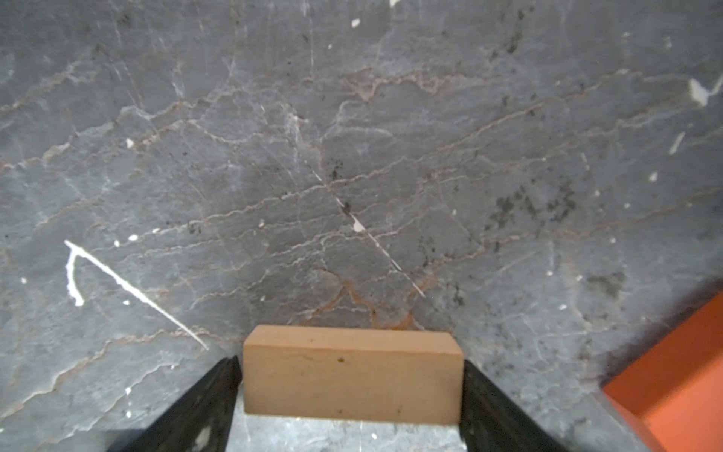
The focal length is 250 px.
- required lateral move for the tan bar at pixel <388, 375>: Right.
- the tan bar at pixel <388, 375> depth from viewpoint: 0.084 m.
